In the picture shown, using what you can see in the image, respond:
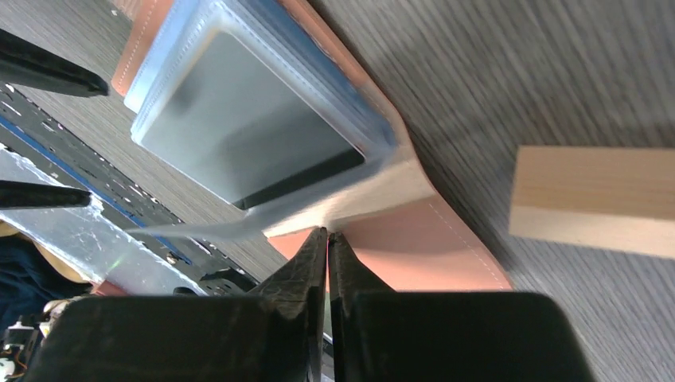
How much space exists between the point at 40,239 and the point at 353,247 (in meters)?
0.648

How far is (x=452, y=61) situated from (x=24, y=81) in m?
0.130

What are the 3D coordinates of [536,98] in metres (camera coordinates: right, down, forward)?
(0.050, -0.024, 0.084)

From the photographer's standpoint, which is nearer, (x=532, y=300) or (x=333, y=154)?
(x=532, y=300)

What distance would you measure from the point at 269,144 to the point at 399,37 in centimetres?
5.4

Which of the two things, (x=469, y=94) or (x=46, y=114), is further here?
(x=46, y=114)

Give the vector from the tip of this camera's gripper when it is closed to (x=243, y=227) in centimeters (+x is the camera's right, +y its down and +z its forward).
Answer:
(-5.0, 0.1, 5.4)

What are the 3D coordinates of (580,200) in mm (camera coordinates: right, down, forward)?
(56, 1, 77)

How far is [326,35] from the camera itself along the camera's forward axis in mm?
91

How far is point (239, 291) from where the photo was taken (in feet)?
0.923

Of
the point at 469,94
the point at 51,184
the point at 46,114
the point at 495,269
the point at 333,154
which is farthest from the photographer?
the point at 51,184

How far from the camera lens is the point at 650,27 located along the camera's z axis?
0.066 m

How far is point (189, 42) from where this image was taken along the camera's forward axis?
0.317 feet

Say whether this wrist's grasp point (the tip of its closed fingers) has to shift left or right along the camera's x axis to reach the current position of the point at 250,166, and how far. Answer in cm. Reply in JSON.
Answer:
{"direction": "left", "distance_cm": 2.9}

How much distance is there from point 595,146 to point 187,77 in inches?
4.55

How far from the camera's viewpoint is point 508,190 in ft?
0.356

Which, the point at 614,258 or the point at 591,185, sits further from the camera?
the point at 614,258

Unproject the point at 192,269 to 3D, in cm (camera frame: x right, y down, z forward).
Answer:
(-12.9, 6.8, 31.4)

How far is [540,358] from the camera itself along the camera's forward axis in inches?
1.20

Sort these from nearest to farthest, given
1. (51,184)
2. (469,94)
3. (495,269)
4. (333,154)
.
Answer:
(469,94) → (333,154) → (495,269) → (51,184)

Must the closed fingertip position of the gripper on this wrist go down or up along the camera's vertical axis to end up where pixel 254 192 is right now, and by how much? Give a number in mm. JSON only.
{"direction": "up", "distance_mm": 19}

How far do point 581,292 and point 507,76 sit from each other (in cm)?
9.5

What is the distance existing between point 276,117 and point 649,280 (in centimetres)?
13.1

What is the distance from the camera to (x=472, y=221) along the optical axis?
0.125m

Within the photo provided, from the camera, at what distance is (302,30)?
0.295 feet

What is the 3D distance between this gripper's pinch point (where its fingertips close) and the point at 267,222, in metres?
0.029

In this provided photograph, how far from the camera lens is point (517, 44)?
0.077 meters
